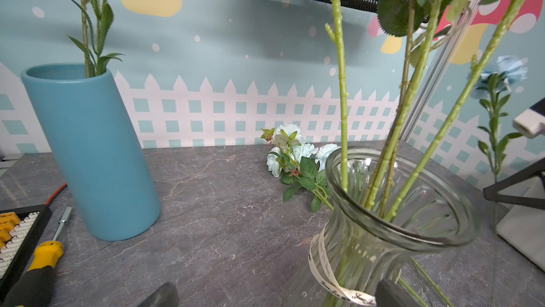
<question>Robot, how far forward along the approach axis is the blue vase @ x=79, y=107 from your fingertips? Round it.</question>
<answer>about 15 centimetres</answer>
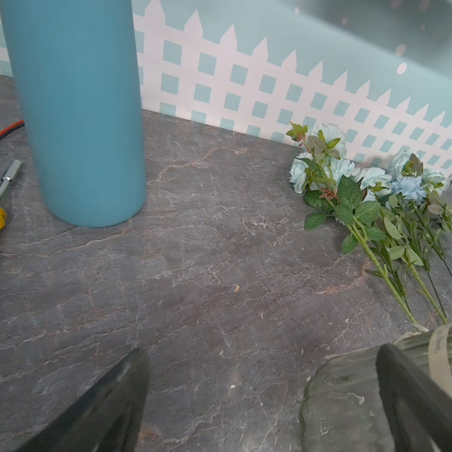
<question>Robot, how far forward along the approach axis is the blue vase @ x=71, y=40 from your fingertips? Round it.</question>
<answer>about 13 centimetres</answer>
